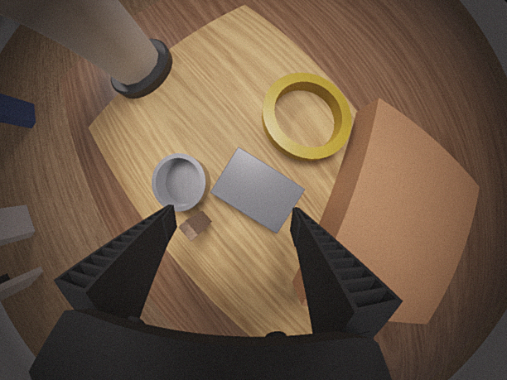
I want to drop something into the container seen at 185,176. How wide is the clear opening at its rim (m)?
0.05 metres
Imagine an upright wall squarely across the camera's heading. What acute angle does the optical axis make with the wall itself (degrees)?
2 deg
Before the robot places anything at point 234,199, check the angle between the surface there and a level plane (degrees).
0 deg
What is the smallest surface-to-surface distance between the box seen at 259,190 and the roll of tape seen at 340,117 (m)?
0.02 metres
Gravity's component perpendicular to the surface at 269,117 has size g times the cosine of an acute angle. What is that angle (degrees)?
1 deg
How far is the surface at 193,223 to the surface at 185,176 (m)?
0.07 metres
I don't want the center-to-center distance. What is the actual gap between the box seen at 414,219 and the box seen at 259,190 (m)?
0.04 metres
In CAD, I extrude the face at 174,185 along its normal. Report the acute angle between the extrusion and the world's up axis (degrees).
0 deg
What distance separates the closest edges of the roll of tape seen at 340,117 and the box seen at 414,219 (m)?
0.01 metres
